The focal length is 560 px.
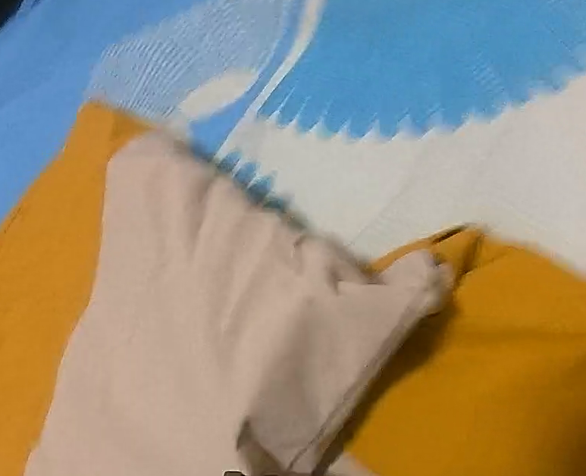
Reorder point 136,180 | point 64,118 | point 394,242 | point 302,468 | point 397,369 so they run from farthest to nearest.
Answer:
point 64,118
point 136,180
point 394,242
point 397,369
point 302,468

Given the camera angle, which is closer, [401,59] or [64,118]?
[401,59]

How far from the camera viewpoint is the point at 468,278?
184mm

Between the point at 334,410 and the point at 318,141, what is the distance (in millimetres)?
133

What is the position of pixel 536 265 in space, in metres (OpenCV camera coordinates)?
(0.080, 0.006, 0.174)

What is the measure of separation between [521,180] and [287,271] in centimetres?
9.0

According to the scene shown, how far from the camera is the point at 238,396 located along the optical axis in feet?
0.508

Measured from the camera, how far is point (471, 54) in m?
0.228

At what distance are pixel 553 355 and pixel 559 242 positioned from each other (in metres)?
0.040

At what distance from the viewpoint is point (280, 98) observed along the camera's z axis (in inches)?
10.97

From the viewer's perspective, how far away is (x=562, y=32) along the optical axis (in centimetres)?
20.8

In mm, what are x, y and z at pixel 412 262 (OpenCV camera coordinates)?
(38, 7, 180)

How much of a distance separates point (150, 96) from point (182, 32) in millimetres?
54

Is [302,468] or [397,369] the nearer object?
[302,468]

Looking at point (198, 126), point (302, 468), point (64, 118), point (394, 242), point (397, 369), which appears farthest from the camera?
point (64, 118)

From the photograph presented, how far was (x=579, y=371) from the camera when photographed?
149mm

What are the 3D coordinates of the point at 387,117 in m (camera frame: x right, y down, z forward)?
(0.040, -0.052, 0.237)

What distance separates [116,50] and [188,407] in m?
0.331

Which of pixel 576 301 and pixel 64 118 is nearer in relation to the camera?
pixel 576 301

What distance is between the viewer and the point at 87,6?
0.508 metres

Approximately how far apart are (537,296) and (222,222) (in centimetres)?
11.3

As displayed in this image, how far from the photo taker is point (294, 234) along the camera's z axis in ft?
0.652

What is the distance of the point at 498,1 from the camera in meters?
0.234
